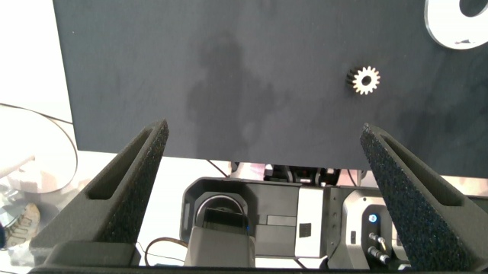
Input: Ignore everything else; how wide is the smaller gear? No need to be exact.
Output: 0.04 m.
Input: What depth would a depth sensor at the camera report for the smaller gear? No need to be exact.
Output: 0.37 m.
